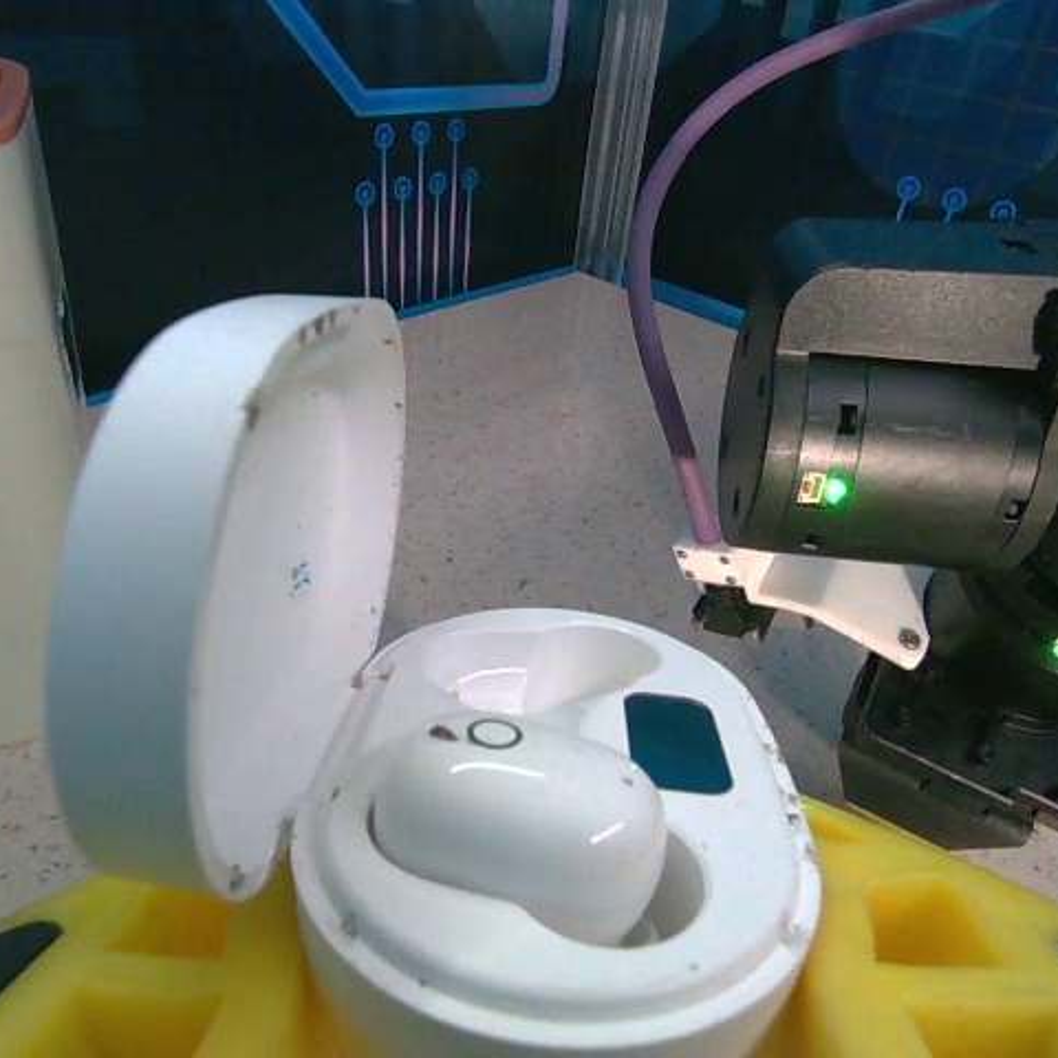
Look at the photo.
Give the position of the glossy white earbud in the camera frame (x right, y down, z forward), in m. (-0.002, 0.018, 0.055)
Could you estimate the x, y, z coordinates of the lid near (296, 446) relative to the camera? I'd like them in m, and the axes are x right, y down, z forward. (-0.022, -0.007, 0.078)
